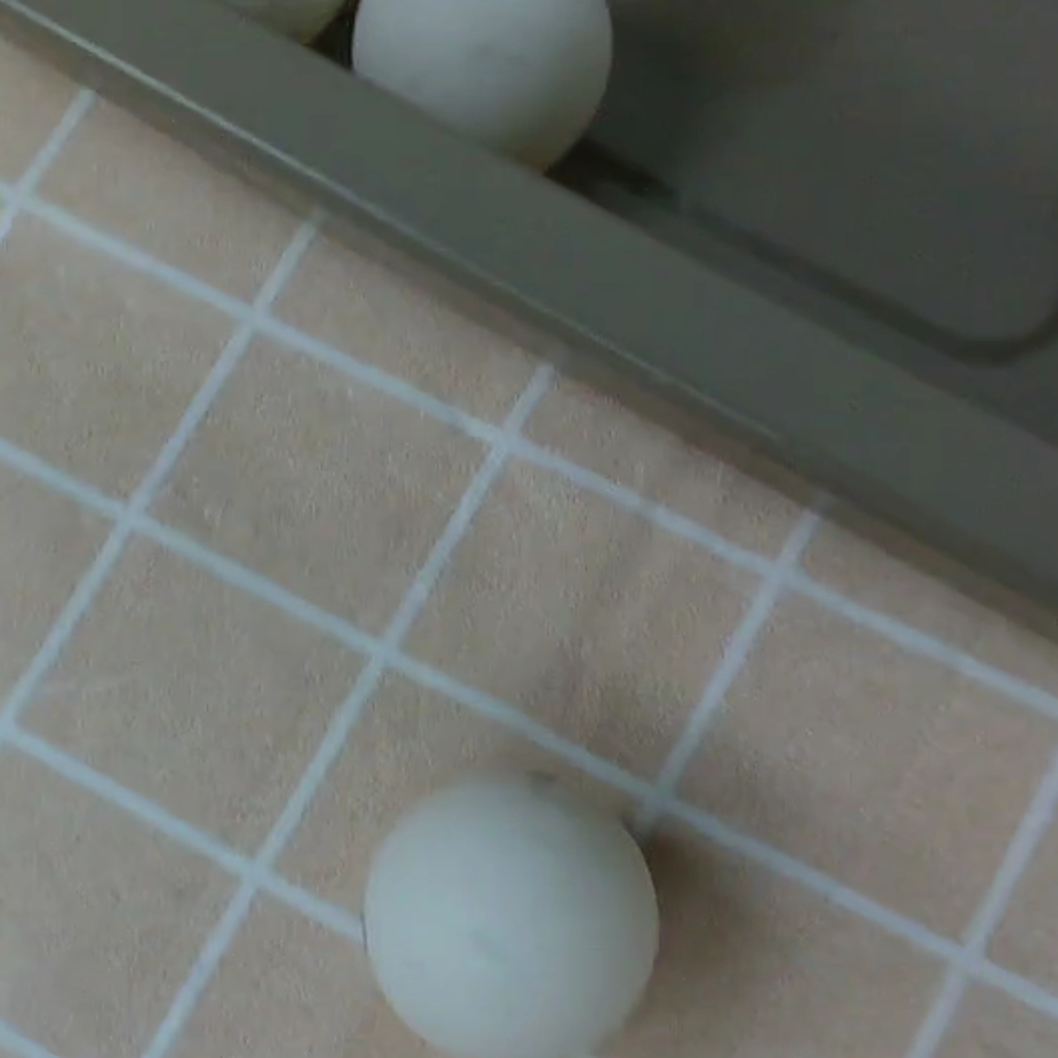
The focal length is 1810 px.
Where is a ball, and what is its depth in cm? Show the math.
Location: (513, 908)
Edge pixels: (365, 922), (658, 922)
Apparent span = 658 - 365 = 293 px
Real span: about 3.9 cm
Distance from the camera = focal length * real span / apparent span = 1810 * 3.9 / 293 = 24.1 cm
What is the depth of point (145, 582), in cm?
29.2
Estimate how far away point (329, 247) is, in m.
0.304
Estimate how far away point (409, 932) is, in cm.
23.8
